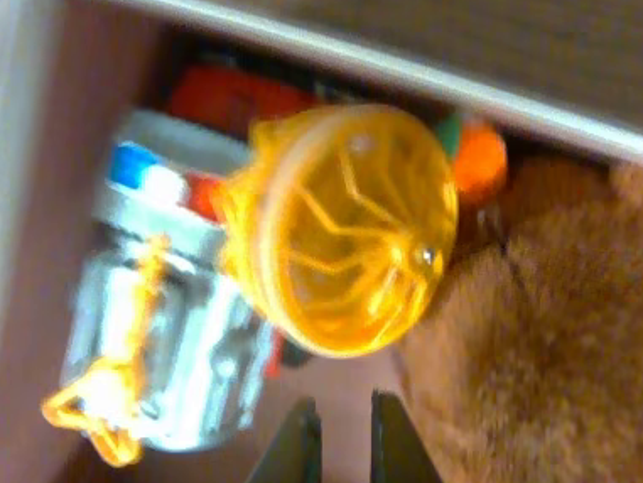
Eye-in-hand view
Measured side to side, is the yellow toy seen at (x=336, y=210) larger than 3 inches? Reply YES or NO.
NO
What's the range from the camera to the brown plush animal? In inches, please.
The depth is 4.0 inches.
